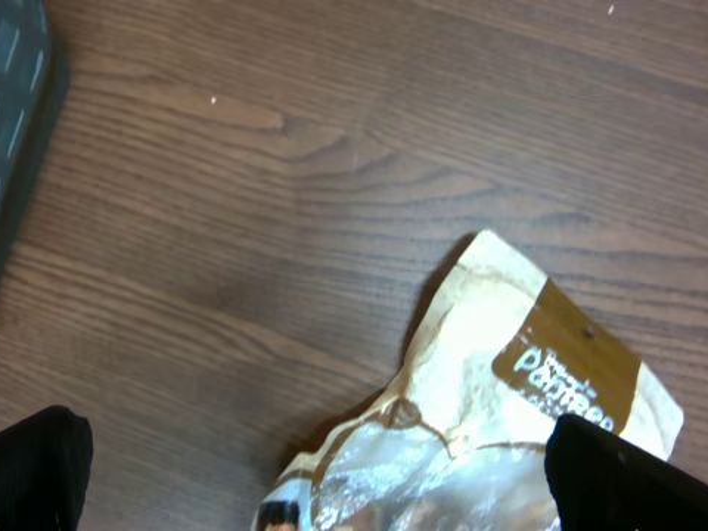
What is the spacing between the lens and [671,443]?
273 mm

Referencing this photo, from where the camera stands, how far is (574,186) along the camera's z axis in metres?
0.288

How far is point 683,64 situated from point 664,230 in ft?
0.323

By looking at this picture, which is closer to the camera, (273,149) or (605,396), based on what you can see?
(605,396)

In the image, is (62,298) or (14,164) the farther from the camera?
(62,298)

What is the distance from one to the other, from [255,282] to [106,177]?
0.110 m

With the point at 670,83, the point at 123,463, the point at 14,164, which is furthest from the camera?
the point at 670,83

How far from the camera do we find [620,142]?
29.1cm

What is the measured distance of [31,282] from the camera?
0.887ft

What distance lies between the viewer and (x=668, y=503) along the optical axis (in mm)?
69

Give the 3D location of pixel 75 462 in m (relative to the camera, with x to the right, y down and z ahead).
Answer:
(-0.056, 0.040, 0.092)

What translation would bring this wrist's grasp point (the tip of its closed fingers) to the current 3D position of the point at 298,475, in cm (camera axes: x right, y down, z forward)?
(-2.0, 7.8, 15.7)

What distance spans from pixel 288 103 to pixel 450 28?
106 millimetres

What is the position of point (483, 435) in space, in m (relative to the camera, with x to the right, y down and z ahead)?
(0.066, 0.088, 0.252)

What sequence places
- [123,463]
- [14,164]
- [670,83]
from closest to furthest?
[14,164] → [123,463] → [670,83]

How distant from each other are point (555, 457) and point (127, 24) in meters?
0.316

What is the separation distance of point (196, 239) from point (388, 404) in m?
0.146

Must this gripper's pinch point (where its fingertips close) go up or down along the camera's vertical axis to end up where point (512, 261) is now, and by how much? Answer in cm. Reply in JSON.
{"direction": "up", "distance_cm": 3.6}

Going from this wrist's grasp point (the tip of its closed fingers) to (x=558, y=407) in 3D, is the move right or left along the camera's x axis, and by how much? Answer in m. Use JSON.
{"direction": "right", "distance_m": 0.108}

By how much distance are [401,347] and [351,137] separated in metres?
0.126

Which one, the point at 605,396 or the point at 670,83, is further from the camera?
the point at 670,83

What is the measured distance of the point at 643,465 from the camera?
0.246 ft

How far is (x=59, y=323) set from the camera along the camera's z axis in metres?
0.270

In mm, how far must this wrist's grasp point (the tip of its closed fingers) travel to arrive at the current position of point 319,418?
189

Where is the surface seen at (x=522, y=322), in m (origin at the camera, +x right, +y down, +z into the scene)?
(0.085, 0.029, 0.251)

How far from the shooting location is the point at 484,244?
0.267m

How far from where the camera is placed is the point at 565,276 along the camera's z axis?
0.286 meters
